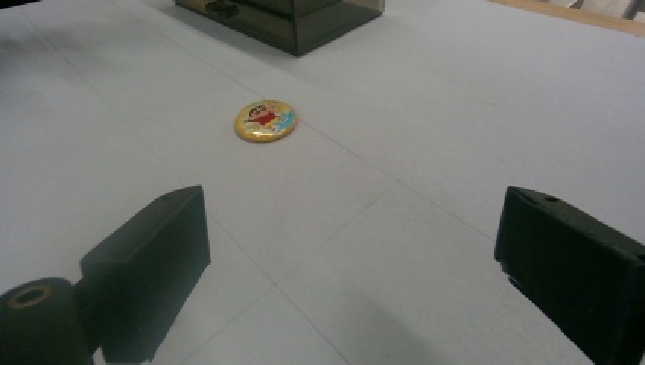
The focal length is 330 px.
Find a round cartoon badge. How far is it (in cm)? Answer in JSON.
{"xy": [265, 120], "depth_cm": 23.1}
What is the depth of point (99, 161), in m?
0.219
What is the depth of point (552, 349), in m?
0.133
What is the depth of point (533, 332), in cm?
13.7
